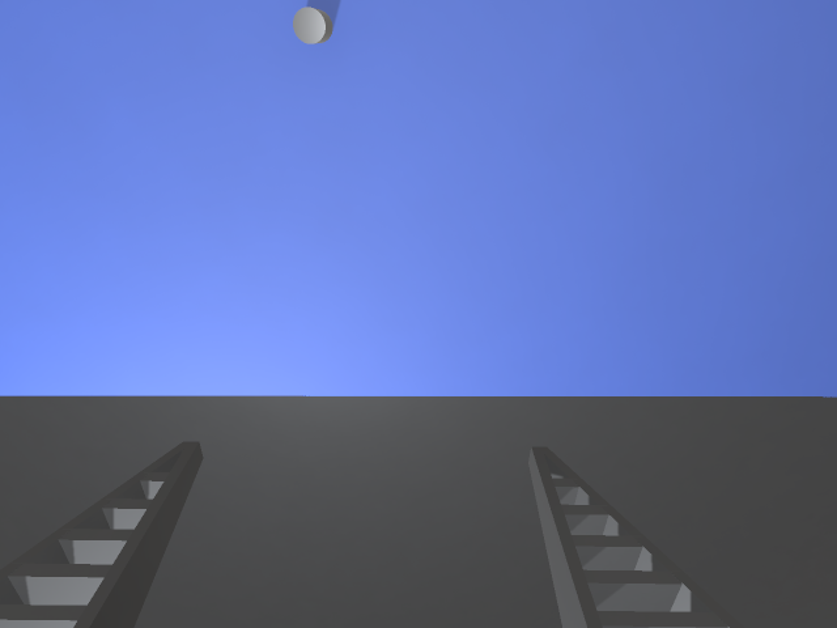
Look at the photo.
side-to-side offset of the point at (149, 326) from fingertips
=> left by 22.0 cm
Is the gripper going to be short of the point at (211, 64) even after moving 40 cm in the direction it points?
=> no
The cylinder, relative to the gripper: left side or right side?
=> left
What's the z-distance of the cylinder from the camera?
=> 32.2 cm
How far in front of the tool tip does the point at (17, 0) sit along the tool axis, ignoring sideways offset?
=> 30.8 cm
Give me the in-plane correction for aiming the gripper at the point at (211, 64).
=> left by 12.9 cm; up by 5.6 cm
If the gripper moves 13 cm in the direction it points, is it still short of the point at (149, 326), or not?
=> yes
What's the horizontal offset of the point at (17, 0) from the tool tip in this view?
=> left by 24.7 cm
